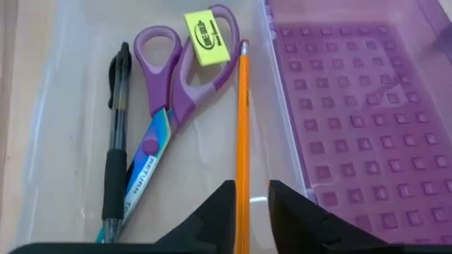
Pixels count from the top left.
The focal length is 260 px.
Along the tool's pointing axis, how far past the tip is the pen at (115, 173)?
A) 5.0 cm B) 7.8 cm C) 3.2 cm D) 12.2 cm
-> C
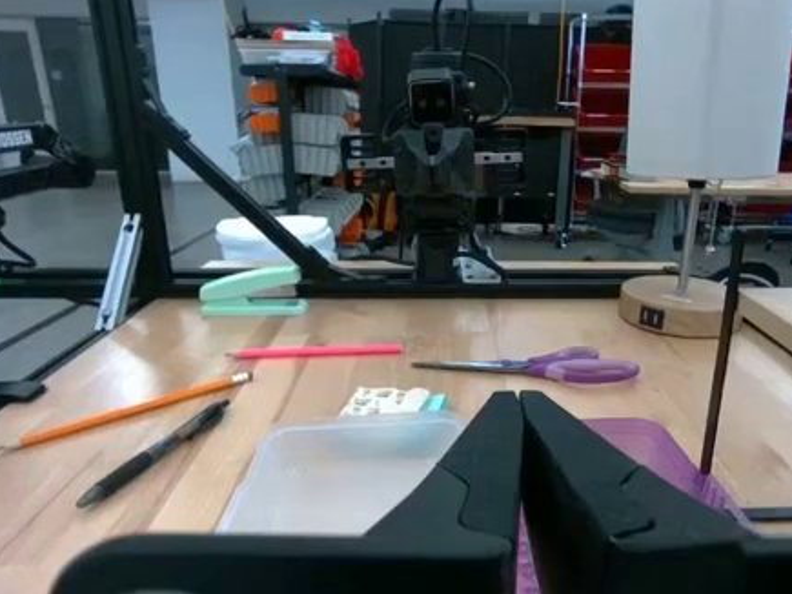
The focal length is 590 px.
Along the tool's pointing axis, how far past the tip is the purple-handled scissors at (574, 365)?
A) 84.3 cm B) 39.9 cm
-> B
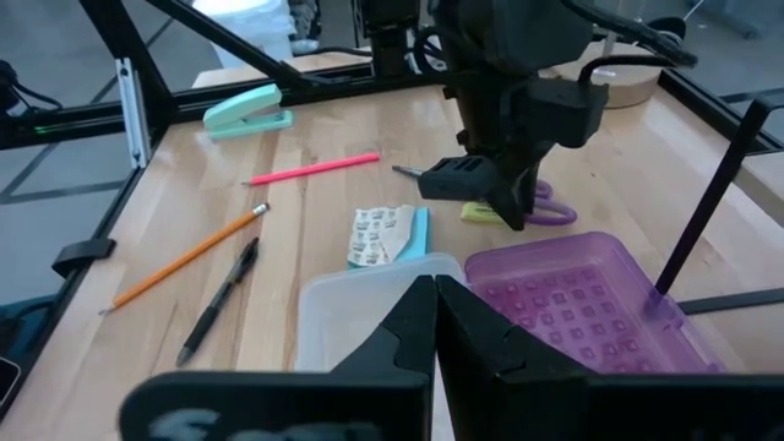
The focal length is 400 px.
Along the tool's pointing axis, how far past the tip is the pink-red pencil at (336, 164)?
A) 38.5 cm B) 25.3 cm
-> A
